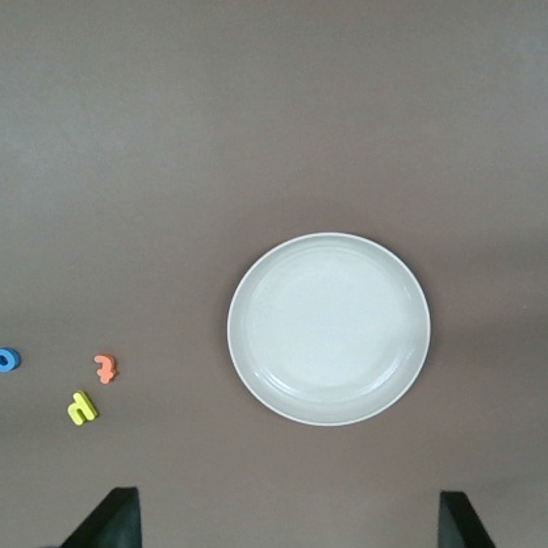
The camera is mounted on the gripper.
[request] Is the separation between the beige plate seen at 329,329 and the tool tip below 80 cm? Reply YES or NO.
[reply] YES
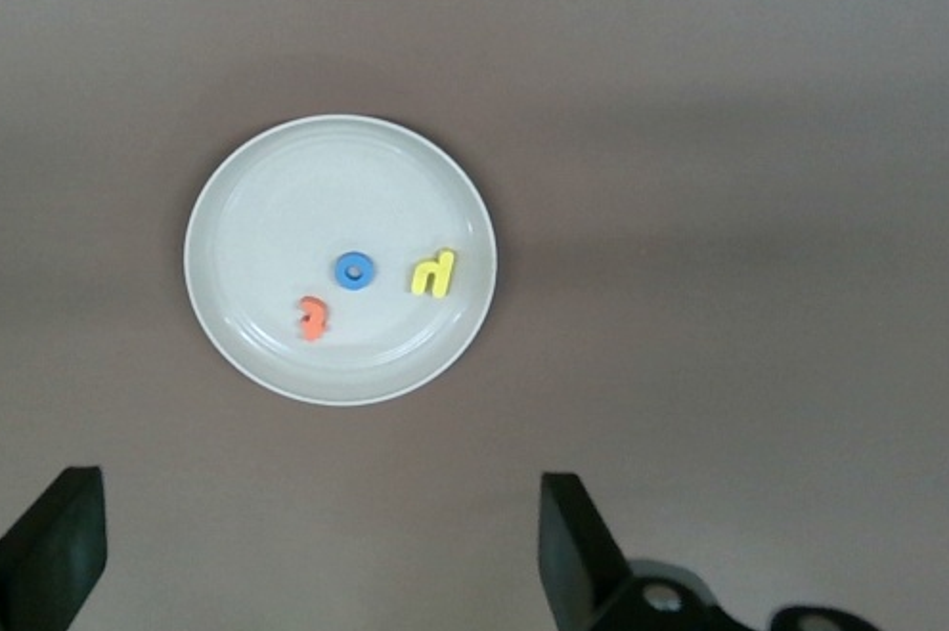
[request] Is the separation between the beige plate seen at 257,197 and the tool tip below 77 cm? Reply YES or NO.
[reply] YES
